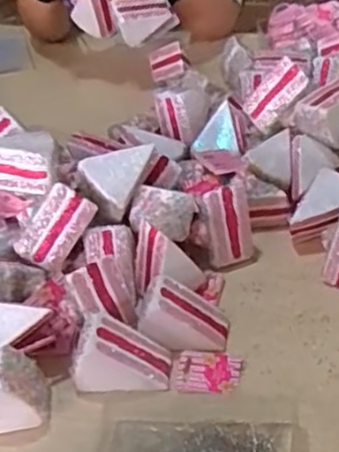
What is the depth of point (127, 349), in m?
0.585
